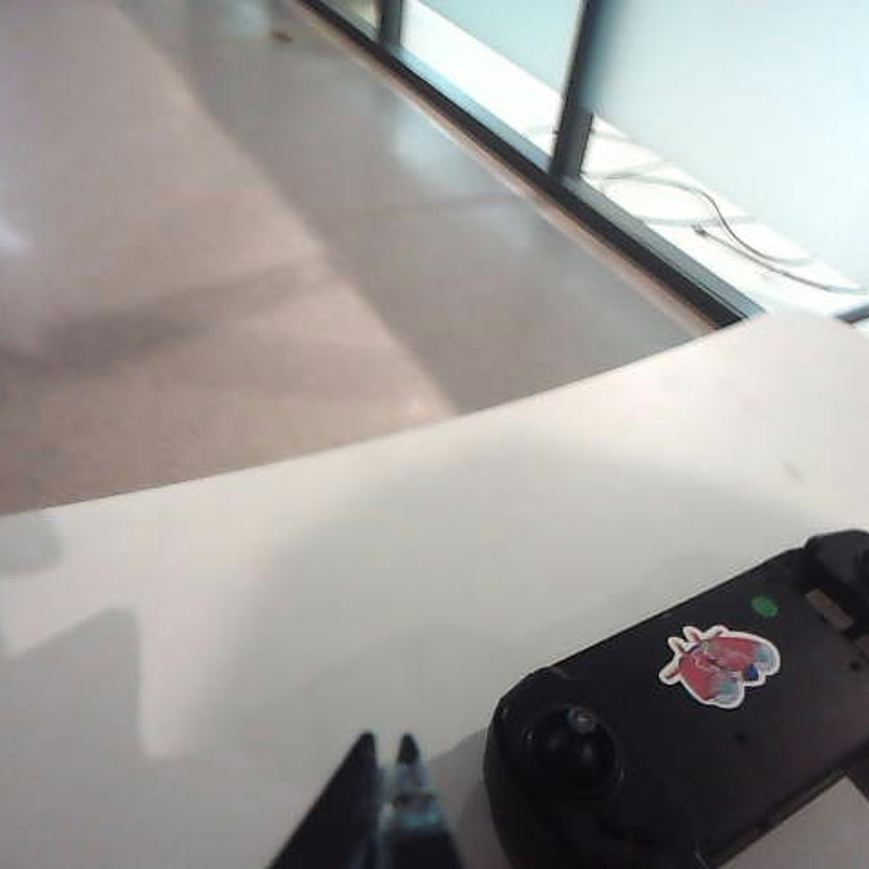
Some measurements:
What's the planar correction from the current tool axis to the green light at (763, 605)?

You'd move 13.5 centimetres to the right and 15.3 centimetres down.

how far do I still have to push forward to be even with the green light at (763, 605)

The green light at (763, 605) is 20.8 centimetres ahead.

